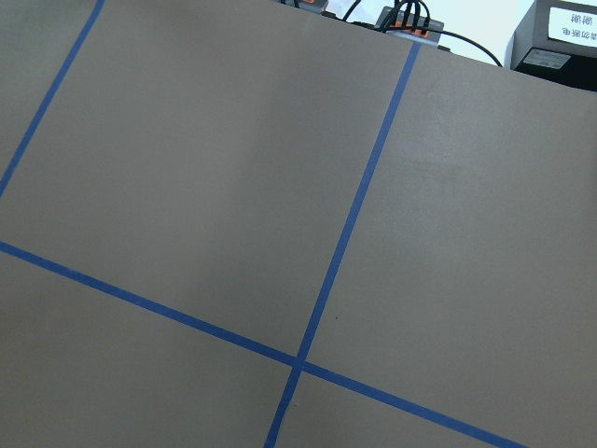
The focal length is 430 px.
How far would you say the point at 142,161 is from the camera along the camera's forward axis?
0.50 meters

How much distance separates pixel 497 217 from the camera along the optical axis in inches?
18.59

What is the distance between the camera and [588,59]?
1.823ft

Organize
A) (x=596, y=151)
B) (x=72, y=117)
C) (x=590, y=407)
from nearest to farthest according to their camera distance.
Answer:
(x=590, y=407)
(x=596, y=151)
(x=72, y=117)

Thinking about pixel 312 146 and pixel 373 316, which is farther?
pixel 312 146

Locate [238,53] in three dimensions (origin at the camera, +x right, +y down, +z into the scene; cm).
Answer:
(-7.5, -20.9, 53.2)

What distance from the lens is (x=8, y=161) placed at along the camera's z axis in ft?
1.67

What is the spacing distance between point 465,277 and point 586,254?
0.436 ft

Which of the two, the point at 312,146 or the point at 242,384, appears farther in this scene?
the point at 312,146

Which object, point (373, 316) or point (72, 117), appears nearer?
point (373, 316)

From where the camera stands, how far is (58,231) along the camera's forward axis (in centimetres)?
48.7

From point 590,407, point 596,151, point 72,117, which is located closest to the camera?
point 590,407

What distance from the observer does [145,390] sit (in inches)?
17.45

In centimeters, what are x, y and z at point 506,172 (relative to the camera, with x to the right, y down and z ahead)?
(23.4, -5.6, 48.3)

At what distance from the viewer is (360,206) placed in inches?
18.93

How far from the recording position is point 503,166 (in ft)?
1.59

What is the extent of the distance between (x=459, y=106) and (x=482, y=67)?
0.196 ft

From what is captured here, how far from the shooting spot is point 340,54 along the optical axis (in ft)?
1.73

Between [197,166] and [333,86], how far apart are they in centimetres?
18.8

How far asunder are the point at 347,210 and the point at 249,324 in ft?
0.54

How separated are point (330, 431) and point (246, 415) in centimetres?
8.5

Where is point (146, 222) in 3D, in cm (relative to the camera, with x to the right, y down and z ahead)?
(-17.1, 0.0, 48.6)

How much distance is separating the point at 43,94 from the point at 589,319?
2.207ft
